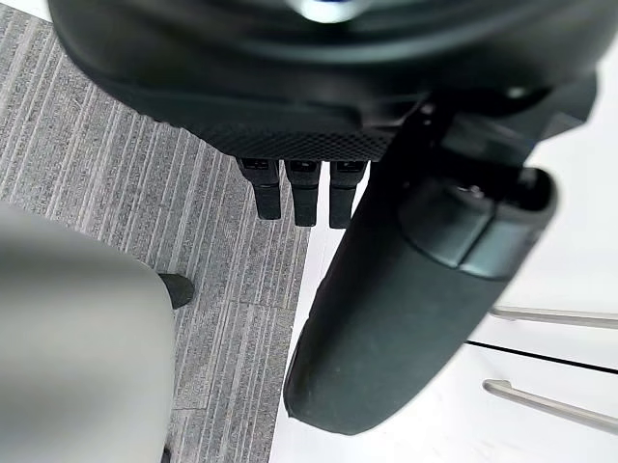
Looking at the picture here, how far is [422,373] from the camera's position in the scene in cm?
6.6

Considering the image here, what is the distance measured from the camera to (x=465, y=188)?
44mm

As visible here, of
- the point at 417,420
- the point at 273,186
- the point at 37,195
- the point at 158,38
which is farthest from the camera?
the point at 37,195

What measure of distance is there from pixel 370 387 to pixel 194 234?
23.85 inches

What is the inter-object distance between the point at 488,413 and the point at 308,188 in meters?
0.260

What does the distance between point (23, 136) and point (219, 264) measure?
0.406m

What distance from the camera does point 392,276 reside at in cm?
5.1

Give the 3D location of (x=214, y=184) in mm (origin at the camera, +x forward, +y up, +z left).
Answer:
(632, 134, 237)

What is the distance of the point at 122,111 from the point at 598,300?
764mm

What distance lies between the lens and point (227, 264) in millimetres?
625

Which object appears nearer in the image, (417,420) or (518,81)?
(518,81)

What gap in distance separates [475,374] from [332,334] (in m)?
0.275

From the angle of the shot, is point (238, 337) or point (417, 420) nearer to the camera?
point (417, 420)

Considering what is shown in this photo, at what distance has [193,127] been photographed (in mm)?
64

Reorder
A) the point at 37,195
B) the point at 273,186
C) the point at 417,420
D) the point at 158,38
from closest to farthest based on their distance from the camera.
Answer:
the point at 158,38 < the point at 273,186 < the point at 417,420 < the point at 37,195

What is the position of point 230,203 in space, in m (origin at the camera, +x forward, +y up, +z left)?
(0.644, 0.096, 0.207)

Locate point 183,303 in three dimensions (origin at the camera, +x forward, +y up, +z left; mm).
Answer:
(561, -113, 271)

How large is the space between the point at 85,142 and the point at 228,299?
0.403 metres

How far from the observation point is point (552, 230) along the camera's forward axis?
0.798 ft

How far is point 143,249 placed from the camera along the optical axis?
0.560m

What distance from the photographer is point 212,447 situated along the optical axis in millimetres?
579

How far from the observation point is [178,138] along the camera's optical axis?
0.609 meters
